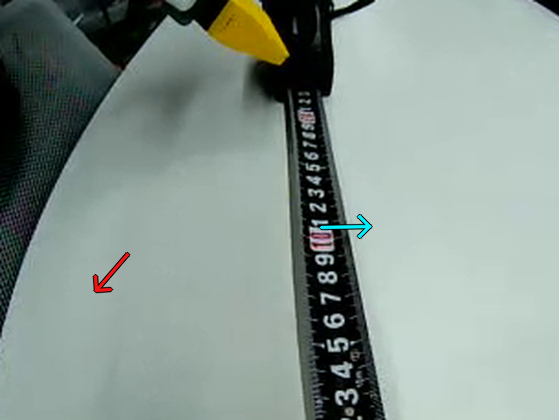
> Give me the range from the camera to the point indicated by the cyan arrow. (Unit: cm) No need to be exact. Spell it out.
eighteen centimetres
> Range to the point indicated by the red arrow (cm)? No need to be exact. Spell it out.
nineteen centimetres
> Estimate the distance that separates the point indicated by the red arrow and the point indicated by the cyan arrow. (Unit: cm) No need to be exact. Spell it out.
fifteen centimetres
